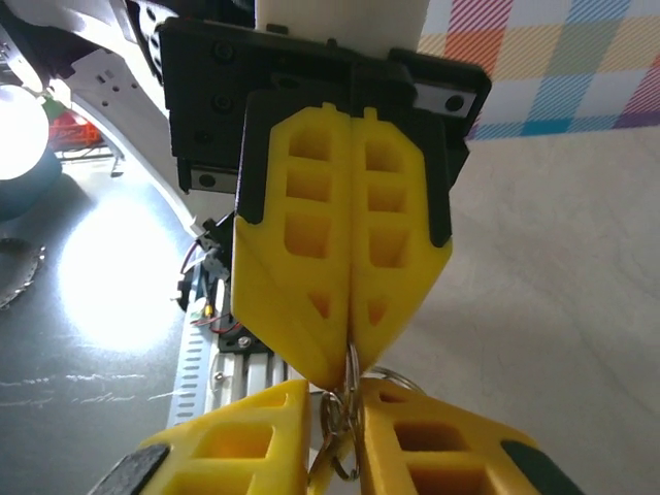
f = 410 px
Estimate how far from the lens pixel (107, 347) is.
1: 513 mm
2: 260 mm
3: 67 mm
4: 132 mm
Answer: 1: 513 mm
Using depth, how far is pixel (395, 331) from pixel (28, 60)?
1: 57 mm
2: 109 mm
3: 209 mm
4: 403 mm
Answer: 4: 403 mm
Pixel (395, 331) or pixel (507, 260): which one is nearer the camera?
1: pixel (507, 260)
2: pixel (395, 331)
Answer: 2: pixel (395, 331)
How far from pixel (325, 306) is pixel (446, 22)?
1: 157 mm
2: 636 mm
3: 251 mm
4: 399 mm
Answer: 2: 636 mm
